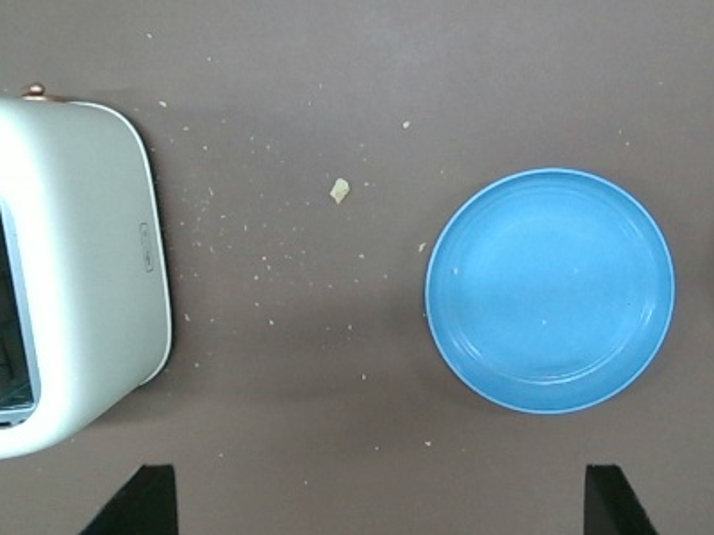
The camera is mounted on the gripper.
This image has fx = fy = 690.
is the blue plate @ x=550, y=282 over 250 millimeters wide No
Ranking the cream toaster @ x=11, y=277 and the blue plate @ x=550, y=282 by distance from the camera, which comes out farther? That's the blue plate.
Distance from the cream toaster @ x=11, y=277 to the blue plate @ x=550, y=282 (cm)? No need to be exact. approx 38 centimeters
